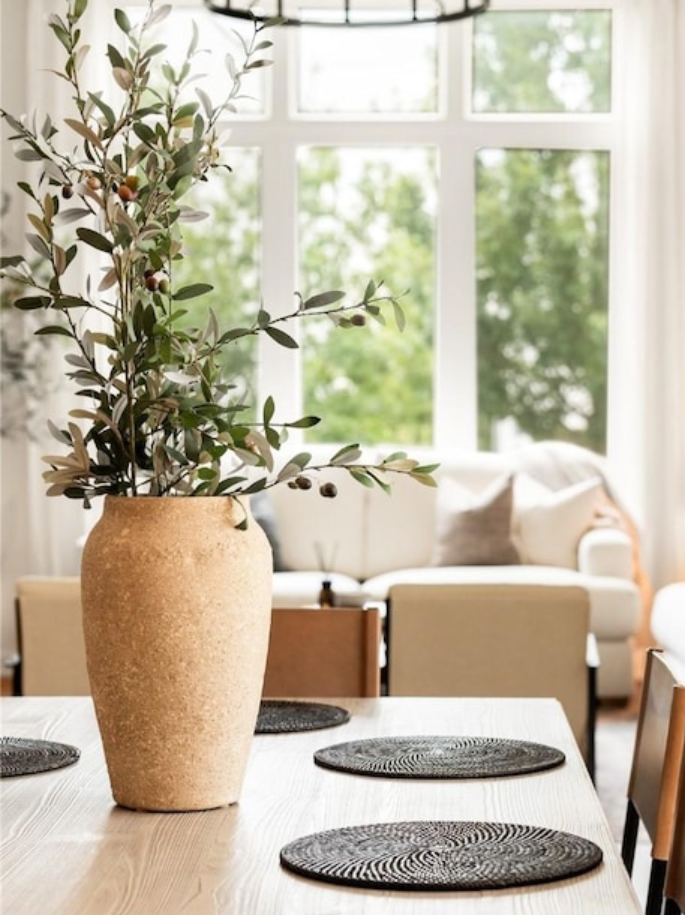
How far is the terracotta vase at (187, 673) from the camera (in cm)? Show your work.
Opposite edges: (175, 496), (175, 811)
Real size ≈ 34.7 cm
Size in pixels = 811 - 496 = 315 px
Focal length ≈ 1640 px
Distance = focal length × real size / size in pixels = 1640 × 34.7 / 315 = 180.7 cm
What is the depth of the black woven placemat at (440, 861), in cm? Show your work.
Opposite edges: (279, 855), (602, 855)
Real size ≈ 31.7 cm
Size in pixels = 602 - 279 = 323 px
Distance = focal length × real size / size in pixels = 1640 × 31.7 / 323 = 161.0 cm
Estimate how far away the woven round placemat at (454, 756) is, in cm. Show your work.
Opposite edges: (314, 757), (564, 757)
Real size ≈ 31.9 cm
Size in pixels = 564 - 314 = 250 px
Distance = focal length × real size / size in pixels = 1640 × 31.9 / 250 = 209.3 cm
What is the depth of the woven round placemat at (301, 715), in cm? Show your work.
Opposite edges: (257, 717), (349, 717)
Real size ≈ 13.5 cm
Size in pixels = 349 - 257 = 92 px
Distance = focal length × real size / size in pixels = 1640 × 13.5 / 92 = 240.7 cm
